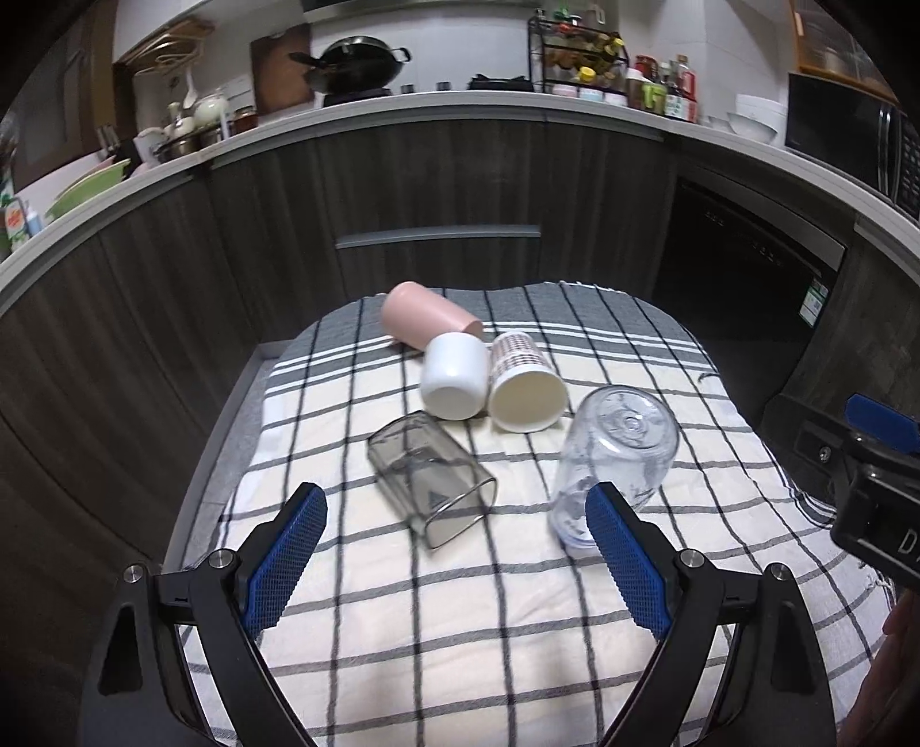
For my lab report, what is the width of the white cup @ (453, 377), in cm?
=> 6cm
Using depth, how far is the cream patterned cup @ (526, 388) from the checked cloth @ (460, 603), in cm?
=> 19cm
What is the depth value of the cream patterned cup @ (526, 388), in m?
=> 0.31m
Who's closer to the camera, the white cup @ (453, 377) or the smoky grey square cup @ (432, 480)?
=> the smoky grey square cup
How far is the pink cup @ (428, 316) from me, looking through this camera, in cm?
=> 38cm
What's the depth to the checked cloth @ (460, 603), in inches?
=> 9in
